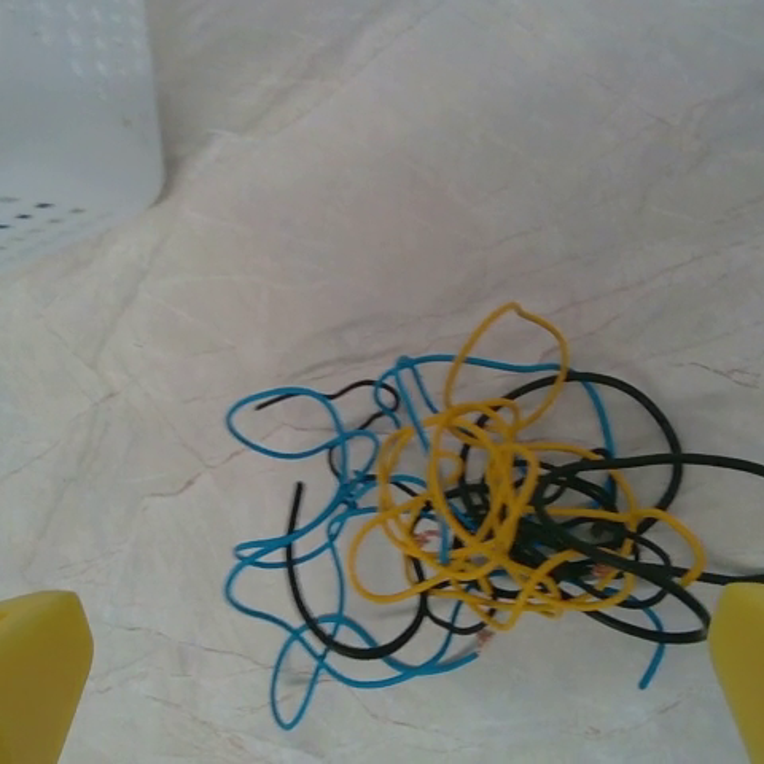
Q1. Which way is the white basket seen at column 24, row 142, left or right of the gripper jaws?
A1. left

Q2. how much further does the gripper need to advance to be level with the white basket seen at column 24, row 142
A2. 114 mm

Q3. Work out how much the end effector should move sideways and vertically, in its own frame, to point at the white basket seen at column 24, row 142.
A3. left 102 mm, up 57 mm

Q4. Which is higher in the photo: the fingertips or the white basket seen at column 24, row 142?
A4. the white basket seen at column 24, row 142

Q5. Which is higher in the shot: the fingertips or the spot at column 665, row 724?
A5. the fingertips

